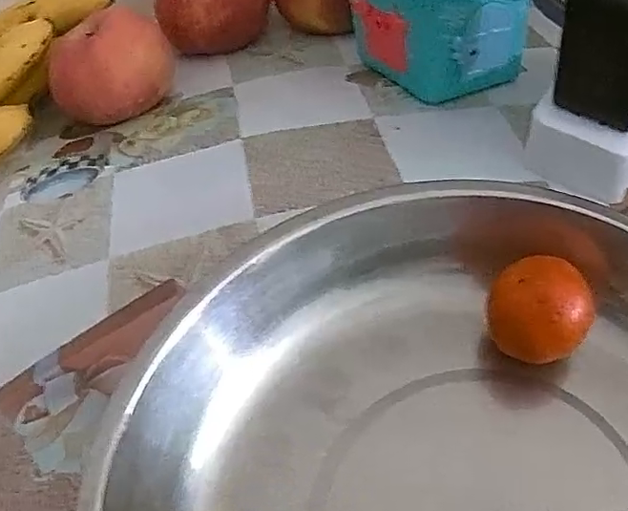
Prompt: How far is the spot at (78, 129) from me, looking through this camera?
1. 508mm
2. 336mm
Response: 2

Prompt: Which is at a greater distance from the camera, the spot at (350, 80) or the spot at (480, 153)?
1. the spot at (480, 153)
2. the spot at (350, 80)
Response: 2

Prompt: How much larger is the depth of the spot at (515, 159) than that of the spot at (590, 277)?
1. 33mm
2. 48mm
3. 22mm
4. 70mm
Response: 4

Prompt: How far into the scene is the spot at (249, 1), counting from the camera?
1. 204mm
2. 343mm
Response: 2

Prompt: Check whether the distance from the camera to the spot at (303, 504) is below 200mm.
1. No
2. Yes
Response: 2

